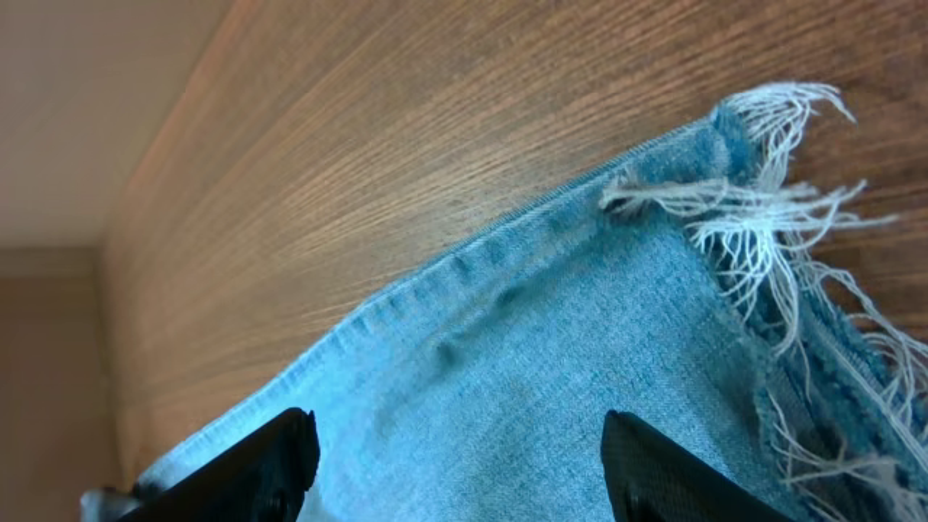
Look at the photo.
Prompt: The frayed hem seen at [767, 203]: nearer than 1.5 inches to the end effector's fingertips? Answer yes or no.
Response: no

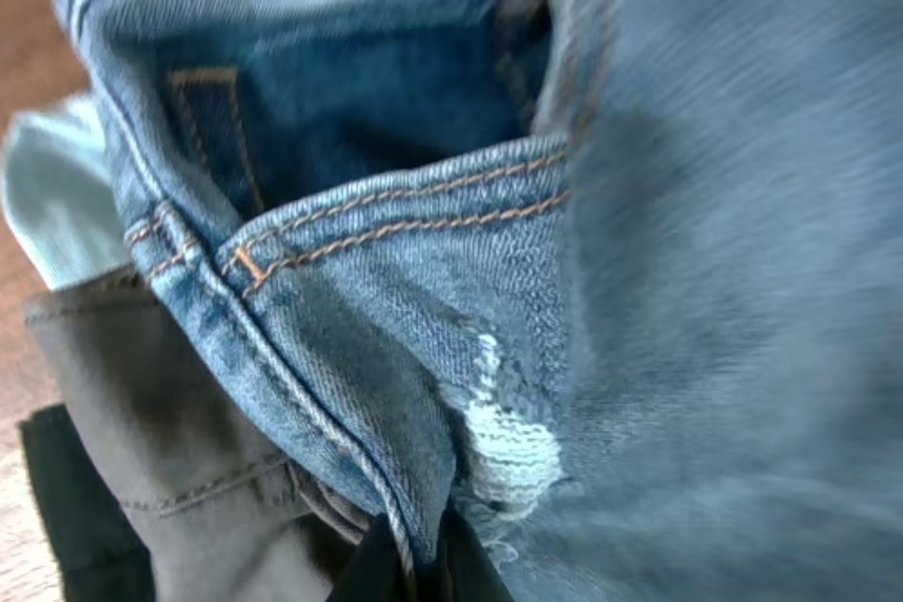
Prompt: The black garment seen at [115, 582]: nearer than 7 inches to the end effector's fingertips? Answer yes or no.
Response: yes

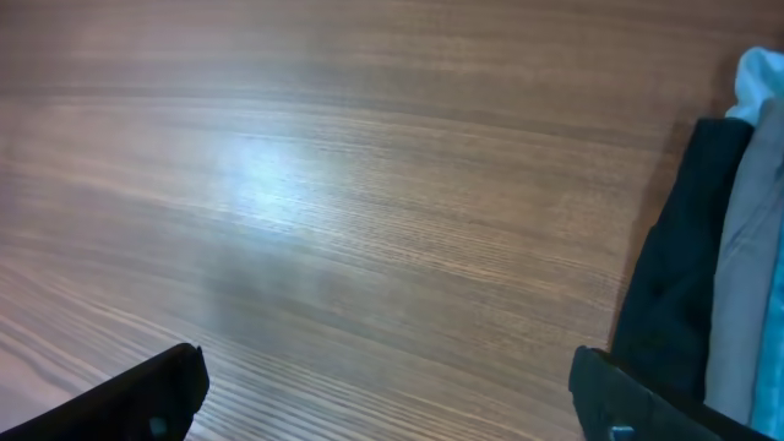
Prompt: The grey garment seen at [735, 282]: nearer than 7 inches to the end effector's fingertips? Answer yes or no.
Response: no

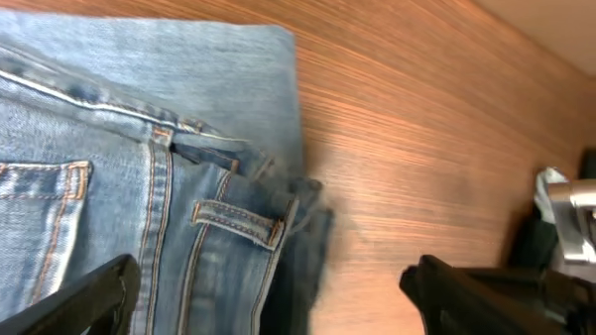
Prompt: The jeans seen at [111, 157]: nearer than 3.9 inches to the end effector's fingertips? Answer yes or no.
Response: no

